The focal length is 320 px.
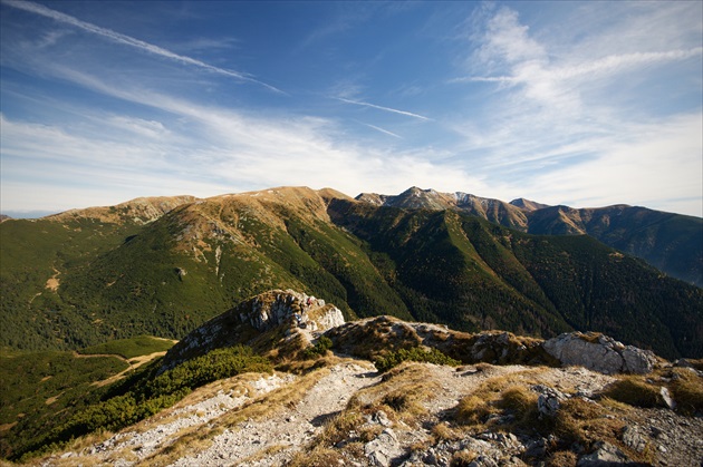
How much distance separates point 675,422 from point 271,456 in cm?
1843

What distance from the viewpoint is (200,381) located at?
38156mm

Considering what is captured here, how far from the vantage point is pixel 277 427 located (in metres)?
21.4

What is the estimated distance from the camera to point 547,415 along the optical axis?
1459cm

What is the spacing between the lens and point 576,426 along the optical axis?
13047mm

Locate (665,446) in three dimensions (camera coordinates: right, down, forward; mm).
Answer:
(11954, 8111, 12016)

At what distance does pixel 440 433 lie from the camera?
15477 mm

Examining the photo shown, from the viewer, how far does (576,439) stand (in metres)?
12.5

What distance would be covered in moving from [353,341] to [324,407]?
3097 cm

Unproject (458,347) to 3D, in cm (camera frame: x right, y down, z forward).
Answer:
(1598, 1707, 4734)

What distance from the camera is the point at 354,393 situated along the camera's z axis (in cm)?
2634

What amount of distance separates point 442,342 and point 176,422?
37307 mm

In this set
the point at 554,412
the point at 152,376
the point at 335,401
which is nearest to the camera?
the point at 554,412

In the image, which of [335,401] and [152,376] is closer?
[335,401]

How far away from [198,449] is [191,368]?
2607cm

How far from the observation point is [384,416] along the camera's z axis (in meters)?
17.3

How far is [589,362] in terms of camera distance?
35312 millimetres

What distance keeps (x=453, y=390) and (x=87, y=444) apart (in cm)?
2823

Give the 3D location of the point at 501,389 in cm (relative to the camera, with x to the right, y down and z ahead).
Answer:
(1014, 1055, 2133)

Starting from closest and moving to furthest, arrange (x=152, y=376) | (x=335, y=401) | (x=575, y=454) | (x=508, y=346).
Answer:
(x=575, y=454) → (x=335, y=401) → (x=508, y=346) → (x=152, y=376)

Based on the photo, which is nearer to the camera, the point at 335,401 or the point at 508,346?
the point at 335,401

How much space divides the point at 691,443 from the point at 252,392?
3243 cm

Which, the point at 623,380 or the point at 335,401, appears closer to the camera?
the point at 623,380
